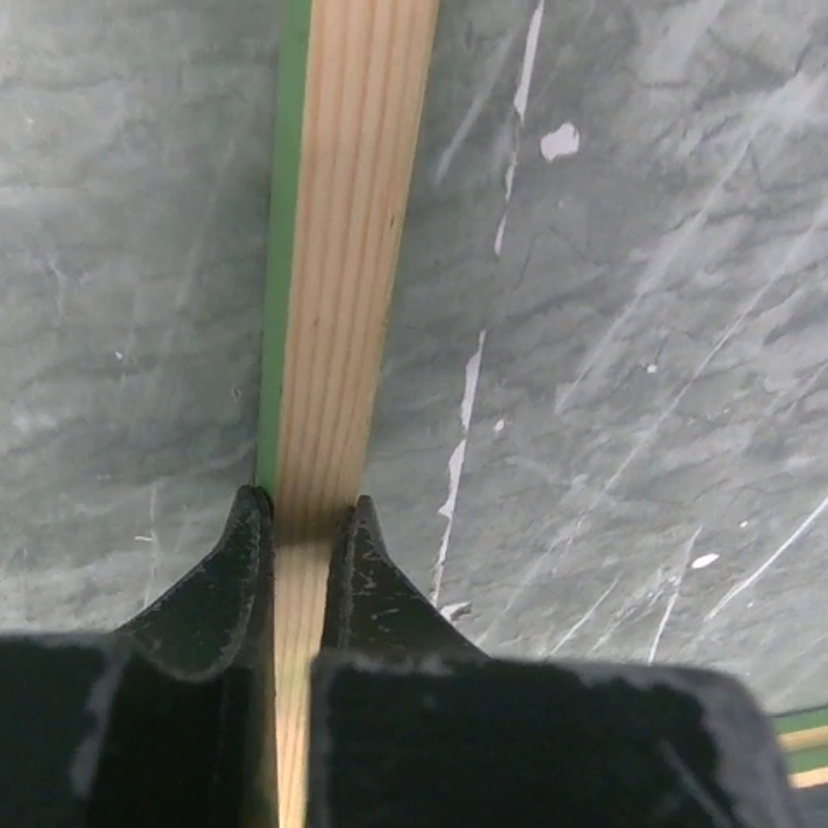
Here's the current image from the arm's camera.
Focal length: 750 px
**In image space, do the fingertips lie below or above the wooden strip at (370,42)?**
Below.

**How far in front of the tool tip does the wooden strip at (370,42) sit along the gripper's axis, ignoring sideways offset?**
0.03 meters.

